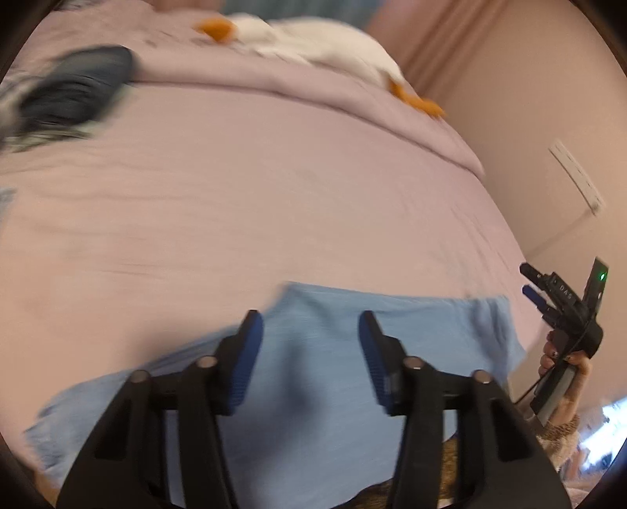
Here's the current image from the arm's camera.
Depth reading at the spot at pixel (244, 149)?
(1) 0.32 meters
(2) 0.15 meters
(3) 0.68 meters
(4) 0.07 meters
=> (1)
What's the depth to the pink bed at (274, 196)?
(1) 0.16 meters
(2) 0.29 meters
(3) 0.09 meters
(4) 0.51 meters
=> (2)
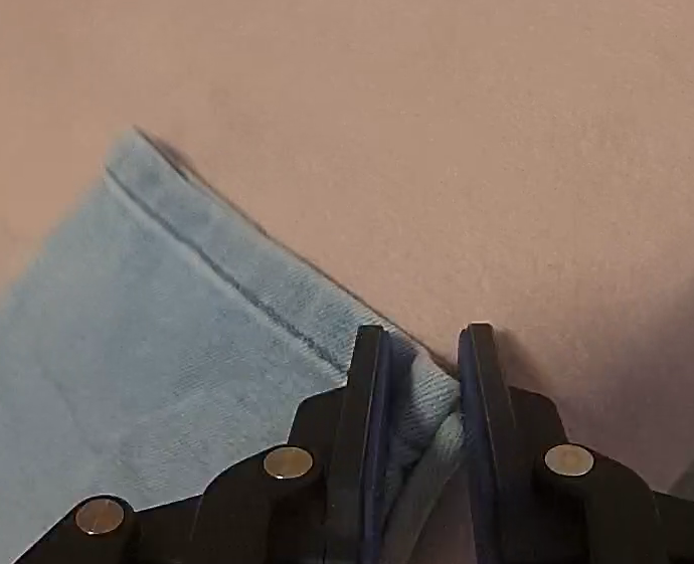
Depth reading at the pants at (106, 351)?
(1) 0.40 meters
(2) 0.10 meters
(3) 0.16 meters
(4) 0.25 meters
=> (3)
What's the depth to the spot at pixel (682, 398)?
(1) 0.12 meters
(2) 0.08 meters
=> (1)
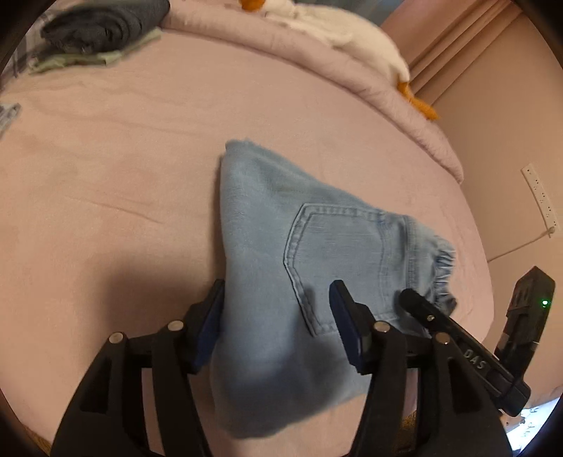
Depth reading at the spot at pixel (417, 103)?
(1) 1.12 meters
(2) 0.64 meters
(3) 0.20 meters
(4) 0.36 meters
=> (2)
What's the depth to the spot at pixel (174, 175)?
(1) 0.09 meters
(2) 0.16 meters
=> (2)
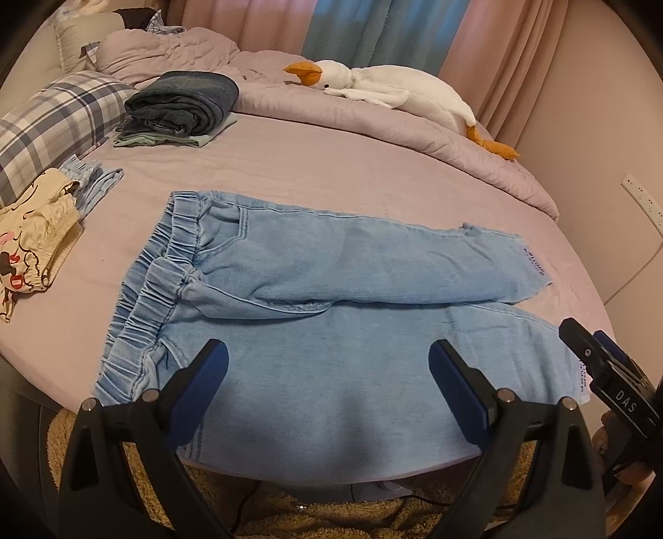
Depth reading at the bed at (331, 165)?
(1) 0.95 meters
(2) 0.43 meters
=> (2)
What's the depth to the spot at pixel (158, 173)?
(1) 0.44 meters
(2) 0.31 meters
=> (2)
